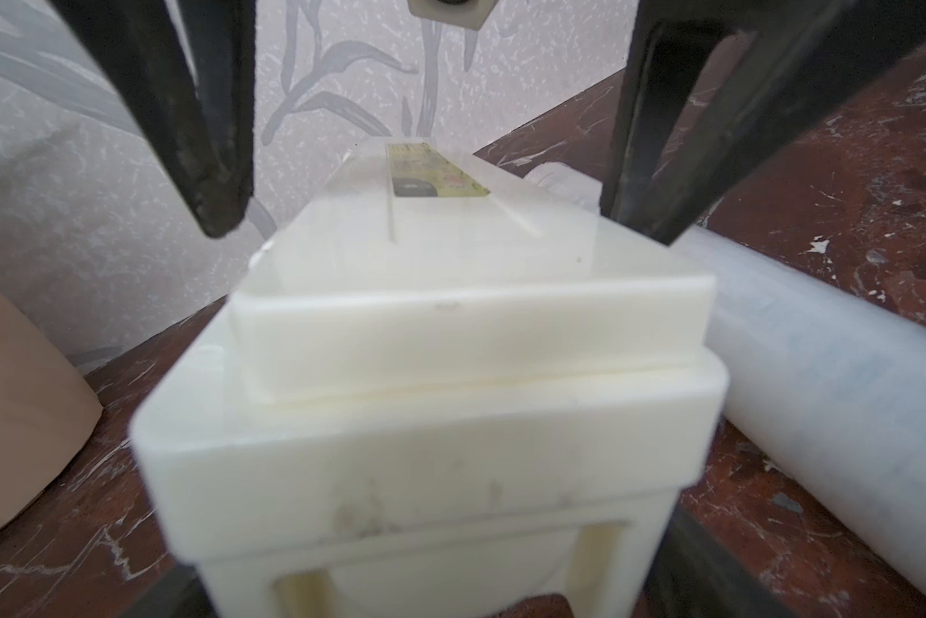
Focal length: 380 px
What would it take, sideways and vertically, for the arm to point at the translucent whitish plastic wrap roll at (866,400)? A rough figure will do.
Right by 12 cm, then up by 1 cm
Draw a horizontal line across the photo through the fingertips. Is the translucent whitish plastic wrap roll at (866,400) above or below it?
Above
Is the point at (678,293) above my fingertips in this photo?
Yes
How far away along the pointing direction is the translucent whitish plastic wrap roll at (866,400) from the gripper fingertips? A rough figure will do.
2 cm
